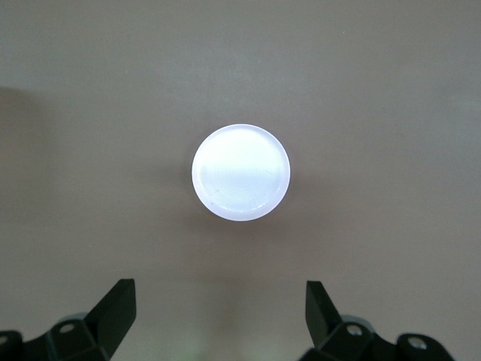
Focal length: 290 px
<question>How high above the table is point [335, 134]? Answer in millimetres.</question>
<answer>0 mm</answer>
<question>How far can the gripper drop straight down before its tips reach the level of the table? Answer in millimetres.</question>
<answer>406 mm</answer>
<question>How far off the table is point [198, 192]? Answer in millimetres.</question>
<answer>17 mm</answer>
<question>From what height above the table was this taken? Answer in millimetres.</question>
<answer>556 mm</answer>
